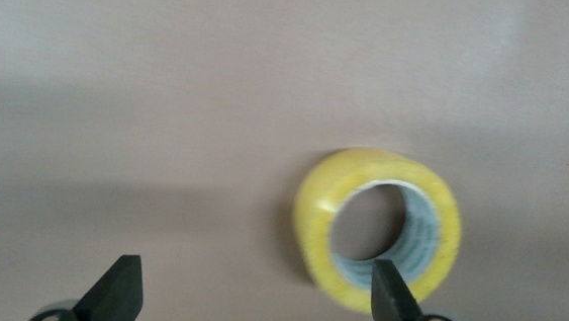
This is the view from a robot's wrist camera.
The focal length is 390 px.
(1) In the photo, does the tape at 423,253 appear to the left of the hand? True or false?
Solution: false
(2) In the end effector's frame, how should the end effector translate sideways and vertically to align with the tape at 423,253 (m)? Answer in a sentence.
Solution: To line the gripper up with the tape at 423,253 in its own frame, it should move 0.113 m to the right and 0.036 m down.
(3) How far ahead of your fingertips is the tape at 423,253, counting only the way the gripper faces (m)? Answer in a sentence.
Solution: The fingertips would draw level with the tape at 423,253 after a forward move of 0.115 m.
